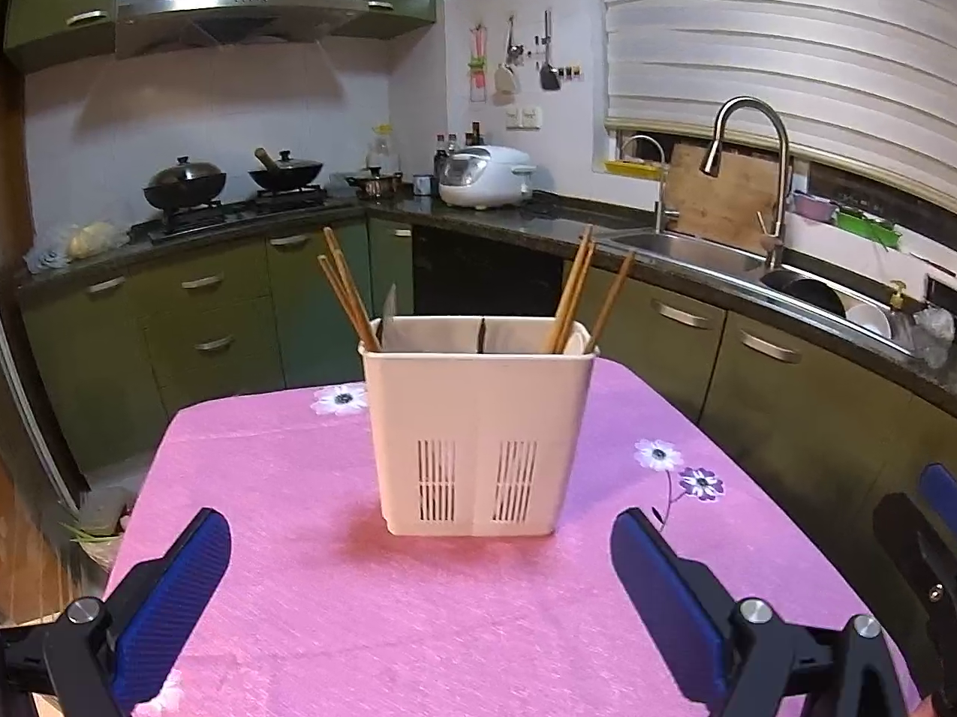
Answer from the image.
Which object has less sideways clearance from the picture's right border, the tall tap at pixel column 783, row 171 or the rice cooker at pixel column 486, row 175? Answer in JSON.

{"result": "the tall tap"}

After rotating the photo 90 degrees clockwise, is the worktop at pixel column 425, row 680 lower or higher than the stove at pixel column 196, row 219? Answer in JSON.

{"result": "lower"}

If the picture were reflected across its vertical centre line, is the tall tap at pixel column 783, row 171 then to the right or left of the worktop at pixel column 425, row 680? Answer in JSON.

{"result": "left"}

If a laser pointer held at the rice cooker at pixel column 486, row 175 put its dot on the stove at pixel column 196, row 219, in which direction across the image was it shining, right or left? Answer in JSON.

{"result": "left"}

